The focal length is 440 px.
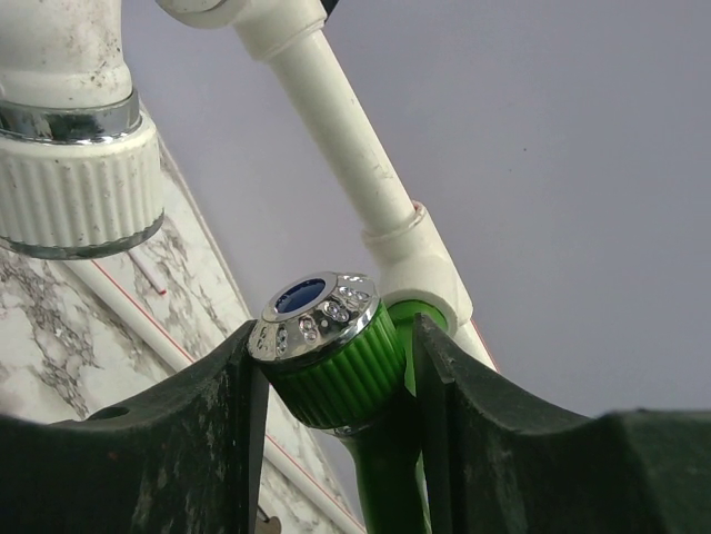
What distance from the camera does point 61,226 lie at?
0.09 m

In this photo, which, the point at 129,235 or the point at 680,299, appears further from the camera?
the point at 680,299

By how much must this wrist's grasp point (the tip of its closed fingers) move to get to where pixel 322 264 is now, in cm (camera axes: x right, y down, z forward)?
(-5.2, -2.9, 54.6)

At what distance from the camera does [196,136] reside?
27.57 inches

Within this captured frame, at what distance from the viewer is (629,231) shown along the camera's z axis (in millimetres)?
558

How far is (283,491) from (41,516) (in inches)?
1.35

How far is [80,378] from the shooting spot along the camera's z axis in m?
0.43

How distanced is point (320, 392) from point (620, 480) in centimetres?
8.4

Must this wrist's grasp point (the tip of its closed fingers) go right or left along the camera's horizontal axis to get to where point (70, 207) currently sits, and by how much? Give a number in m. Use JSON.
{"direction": "left", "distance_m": 0.054}

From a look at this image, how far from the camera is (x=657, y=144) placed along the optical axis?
0.52 metres

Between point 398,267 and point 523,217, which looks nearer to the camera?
point 398,267

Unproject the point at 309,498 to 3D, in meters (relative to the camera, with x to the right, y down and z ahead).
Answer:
(-0.010, 0.046, 0.087)

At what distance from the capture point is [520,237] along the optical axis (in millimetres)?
600

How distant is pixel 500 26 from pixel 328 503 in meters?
0.73

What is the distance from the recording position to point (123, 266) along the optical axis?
1.752 feet

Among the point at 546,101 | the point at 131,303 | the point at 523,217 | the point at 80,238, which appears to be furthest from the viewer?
the point at 523,217

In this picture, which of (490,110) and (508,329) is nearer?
(490,110)

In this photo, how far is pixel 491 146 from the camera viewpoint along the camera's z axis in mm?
581

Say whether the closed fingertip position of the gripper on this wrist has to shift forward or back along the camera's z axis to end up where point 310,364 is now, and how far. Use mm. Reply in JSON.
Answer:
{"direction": "back", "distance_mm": 44}

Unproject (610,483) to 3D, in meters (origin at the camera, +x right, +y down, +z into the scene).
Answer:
(0.018, 0.015, 0.030)

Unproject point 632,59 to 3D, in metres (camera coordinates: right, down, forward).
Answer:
(0.324, -0.249, 0.510)

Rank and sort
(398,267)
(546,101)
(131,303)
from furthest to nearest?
(546,101) > (131,303) > (398,267)

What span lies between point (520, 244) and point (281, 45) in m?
0.51

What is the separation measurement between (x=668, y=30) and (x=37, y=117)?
0.64 meters

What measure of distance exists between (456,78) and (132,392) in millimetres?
551

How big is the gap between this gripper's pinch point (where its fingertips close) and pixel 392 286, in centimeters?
4.5

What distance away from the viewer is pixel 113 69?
0.09m
